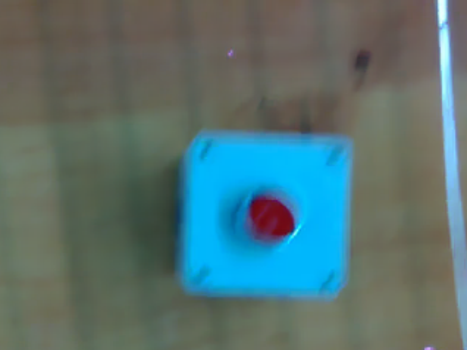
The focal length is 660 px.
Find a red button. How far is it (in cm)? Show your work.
Position in the image: (272, 221)
Edge pixels: (247, 218), (294, 218)
Span in pixels = 294 - 247 = 47 px
True span ≈ 2.1 cm
Depth = focal length * true span / span in pixels = 660 * 2.1 / 47 = 29.5 cm
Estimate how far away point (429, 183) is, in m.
0.40
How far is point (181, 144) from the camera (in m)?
0.39
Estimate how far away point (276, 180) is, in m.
0.31
